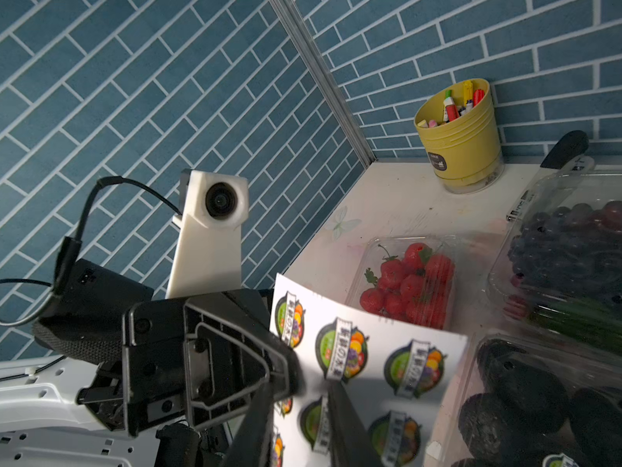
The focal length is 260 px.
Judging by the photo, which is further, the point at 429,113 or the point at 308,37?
the point at 308,37

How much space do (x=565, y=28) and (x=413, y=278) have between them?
1.190 ft

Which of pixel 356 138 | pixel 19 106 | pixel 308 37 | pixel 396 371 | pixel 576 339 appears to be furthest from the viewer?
pixel 356 138

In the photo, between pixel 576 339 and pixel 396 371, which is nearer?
pixel 396 371

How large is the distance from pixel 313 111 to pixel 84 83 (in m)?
0.511

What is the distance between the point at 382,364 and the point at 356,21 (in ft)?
2.120

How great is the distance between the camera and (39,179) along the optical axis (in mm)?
461

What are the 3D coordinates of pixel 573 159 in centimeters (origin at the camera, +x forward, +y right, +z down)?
(41.0, 37.7, -9.9)

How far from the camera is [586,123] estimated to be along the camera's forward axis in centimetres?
43.9

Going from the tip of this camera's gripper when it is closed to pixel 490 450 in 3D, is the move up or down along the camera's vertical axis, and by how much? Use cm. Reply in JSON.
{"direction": "down", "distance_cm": 12.7}

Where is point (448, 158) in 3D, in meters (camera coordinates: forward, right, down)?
(0.487, 0.240, -0.122)

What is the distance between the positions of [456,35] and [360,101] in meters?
0.276

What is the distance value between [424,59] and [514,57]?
0.144 metres

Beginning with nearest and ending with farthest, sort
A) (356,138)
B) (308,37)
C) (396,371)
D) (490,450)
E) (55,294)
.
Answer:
(396,371)
(55,294)
(490,450)
(308,37)
(356,138)

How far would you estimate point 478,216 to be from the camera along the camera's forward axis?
1.610ft

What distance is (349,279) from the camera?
0.573m

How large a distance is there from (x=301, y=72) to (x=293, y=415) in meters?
0.751

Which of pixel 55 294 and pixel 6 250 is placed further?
pixel 6 250

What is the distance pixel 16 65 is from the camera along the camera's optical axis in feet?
1.385

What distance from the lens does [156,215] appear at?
583 mm

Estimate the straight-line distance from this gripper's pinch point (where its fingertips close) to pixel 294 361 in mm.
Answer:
16

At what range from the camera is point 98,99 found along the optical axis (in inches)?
19.25

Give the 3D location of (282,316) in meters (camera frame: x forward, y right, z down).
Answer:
(0.121, -0.014, 0.036)

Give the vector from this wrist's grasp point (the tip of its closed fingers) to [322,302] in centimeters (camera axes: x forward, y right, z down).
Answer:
(1.1, 1.0, -2.8)

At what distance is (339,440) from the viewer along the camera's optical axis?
0.067 meters

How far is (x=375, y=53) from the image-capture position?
0.581 metres

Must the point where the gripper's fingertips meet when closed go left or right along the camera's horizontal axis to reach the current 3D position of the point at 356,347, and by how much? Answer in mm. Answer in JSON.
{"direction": "right", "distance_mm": 22}
